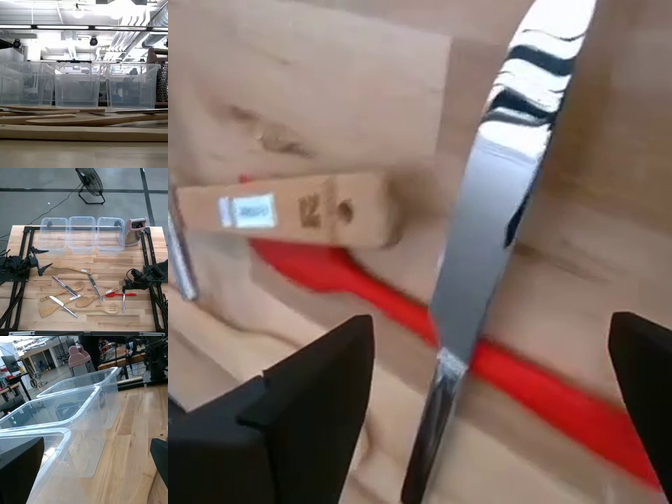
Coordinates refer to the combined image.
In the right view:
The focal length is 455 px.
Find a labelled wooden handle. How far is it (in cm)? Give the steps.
Location: (293, 210)
Edges: (289, 178), (289, 241)
Span in pixels = 241 - 178 = 63 px
True span ~ 2.4 cm
Distance = focal length * true span / span in pixels = 455 * 2.4 / 63 = 17.3 cm
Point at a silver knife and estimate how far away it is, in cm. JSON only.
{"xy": [476, 240], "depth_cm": 13.0}
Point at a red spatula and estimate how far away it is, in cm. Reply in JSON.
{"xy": [545, 392], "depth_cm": 14.6}
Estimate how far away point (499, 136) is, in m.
0.114
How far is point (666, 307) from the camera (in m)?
0.117
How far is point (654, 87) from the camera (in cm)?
10.1
